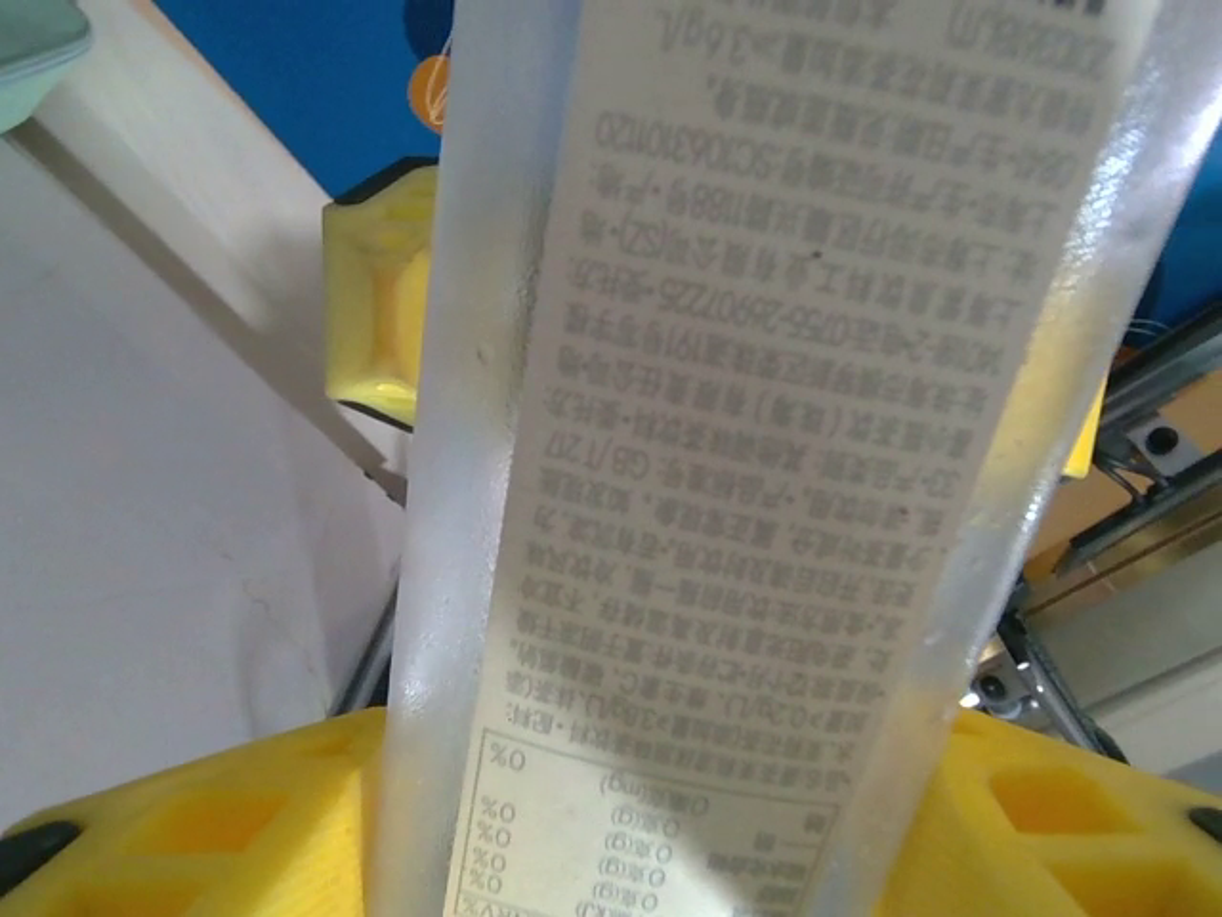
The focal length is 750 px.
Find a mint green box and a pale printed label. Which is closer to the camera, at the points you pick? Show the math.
Mint green box: at (44, 33), depth ≈ 50.5 cm
Pale printed label: at (816, 201), depth ≈ 4.8 cm
Compare the depths: 4.8 < 50.5
Closer: pale printed label
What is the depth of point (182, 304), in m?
0.600
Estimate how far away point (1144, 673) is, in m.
1.264
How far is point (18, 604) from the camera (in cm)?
36.9
